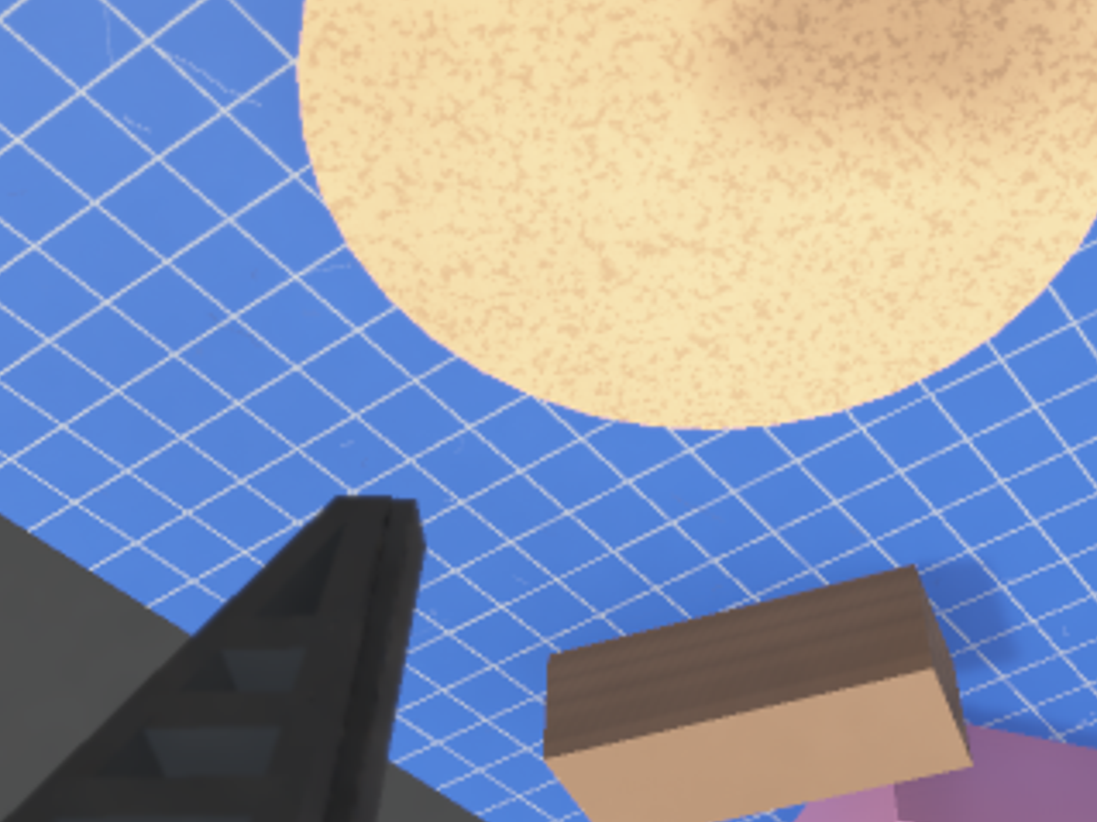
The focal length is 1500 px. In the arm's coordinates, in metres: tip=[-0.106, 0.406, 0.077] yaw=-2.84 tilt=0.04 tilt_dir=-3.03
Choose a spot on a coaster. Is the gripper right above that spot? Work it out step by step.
Coaster: at (717, 60)
Where the gripper would land: (784, 105)
Gap right in the image ≈ -0.007 m
Gap up in the image ≈ 0.006 m
Image right, in the arm's axes = (cos(yaw), sin(yaw)) = (cos(-2.84), sin(-2.84)) = (-0.955, -0.297)
Image up, in the arm's axes = (-sin(yaw), cos(yaw)) = (0.297, -0.955)
Move = gap right * image right + gap up * image up = -0.007 * (-0.955, -0.297) + 0.006 * (0.297, -0.955) = (0.008, -0.004) m
Target = tip + move = (-0.106, 0.406) + (0.008, -0.004) = (-0.098, 0.402) m
Length of the move = sqrt(0.008^2 + (-0.004)^2) = 0.009 m
Lined up (within 0.02 m)? 0.009 < 0.02, so yes
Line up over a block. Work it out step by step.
Block: at (754, 710)
Where the gripper would land: (784, 105)
Gap right in the image ≈ -0.003 m
Gap up in the image ≈ -0.098 m
Image right, in the arm's axes = (cos(yaw), sin(yaw)) = (cos(-2.84), sin(-2.84)) = (-0.955, -0.297)
Image up, in the arm's axes = (-sin(yaw), cos(yaw)) = (0.297, -0.955)
Move = gap right * image right + gap up * image up = -0.003 * (-0.955, -0.297) + (-0.098) * (0.297, -0.955) = (-0.026, 0.094) m
Target = tip + move = (-0.106, 0.406) + (-0.026, 0.094) = (-0.132, 0.500) m
Length of the move = sqrt((-0.026)^2 + 0.094^2) = 0.098 m
Already lined up (within 0.02 m)? 0.098 >= 0.02, so no
